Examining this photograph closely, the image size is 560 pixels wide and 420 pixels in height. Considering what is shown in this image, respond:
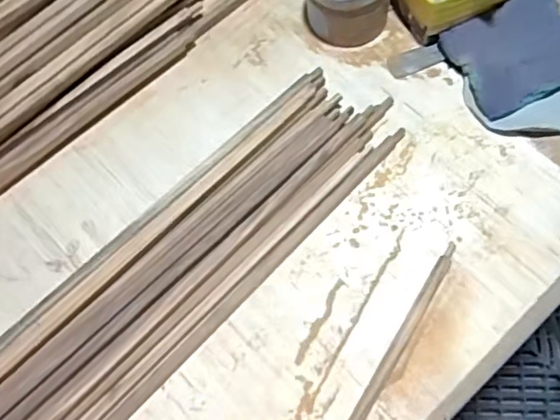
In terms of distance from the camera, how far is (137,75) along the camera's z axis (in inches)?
23.87

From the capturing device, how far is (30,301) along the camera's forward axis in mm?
531

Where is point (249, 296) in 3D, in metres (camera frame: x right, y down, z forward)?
(-0.026, 0.074, 0.517)

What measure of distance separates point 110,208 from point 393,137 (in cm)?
26.9

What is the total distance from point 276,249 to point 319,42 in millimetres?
223

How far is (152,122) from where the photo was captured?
586 millimetres

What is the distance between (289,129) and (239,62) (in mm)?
103

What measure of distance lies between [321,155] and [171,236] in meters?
0.150

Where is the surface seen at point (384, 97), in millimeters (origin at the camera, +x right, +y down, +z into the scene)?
(102, -110, 571)

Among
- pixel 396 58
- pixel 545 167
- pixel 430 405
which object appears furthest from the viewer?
pixel 396 58

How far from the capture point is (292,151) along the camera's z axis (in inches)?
21.23

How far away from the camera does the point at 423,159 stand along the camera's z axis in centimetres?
54.7

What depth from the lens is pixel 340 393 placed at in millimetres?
482

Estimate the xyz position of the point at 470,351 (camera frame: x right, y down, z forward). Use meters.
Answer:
(0.159, 0.117, 0.483)

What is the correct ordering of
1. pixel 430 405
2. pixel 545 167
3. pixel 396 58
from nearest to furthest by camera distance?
pixel 430 405
pixel 545 167
pixel 396 58

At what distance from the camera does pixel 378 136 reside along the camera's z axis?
55.4cm

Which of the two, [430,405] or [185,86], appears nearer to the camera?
[430,405]

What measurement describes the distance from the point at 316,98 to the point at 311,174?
0.081 metres

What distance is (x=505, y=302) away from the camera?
0.490 m

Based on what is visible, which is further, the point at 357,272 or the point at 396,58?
the point at 396,58

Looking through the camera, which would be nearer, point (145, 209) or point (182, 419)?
point (182, 419)

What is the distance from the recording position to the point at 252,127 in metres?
0.564

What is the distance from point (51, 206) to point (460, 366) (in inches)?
15.36
